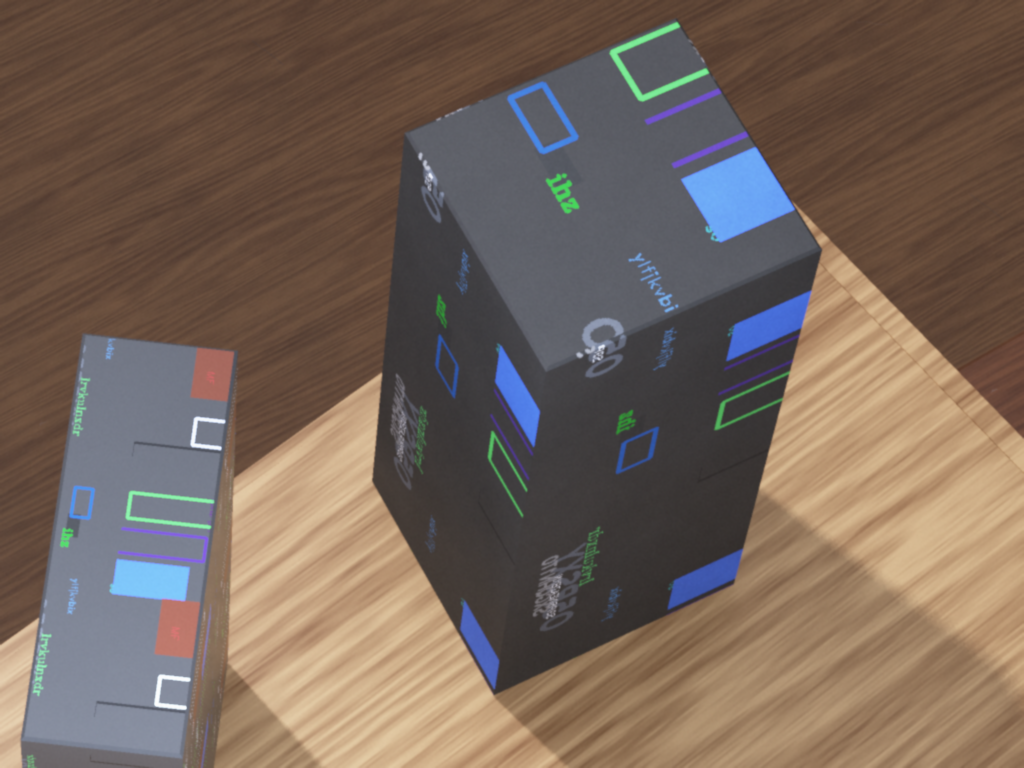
distance from camera to the point at column 418, row 451 - 118 cm
distance from camera to the box @ column 585, row 350 - 105 cm
distance from camera to the point at column 288, row 453 - 124 cm
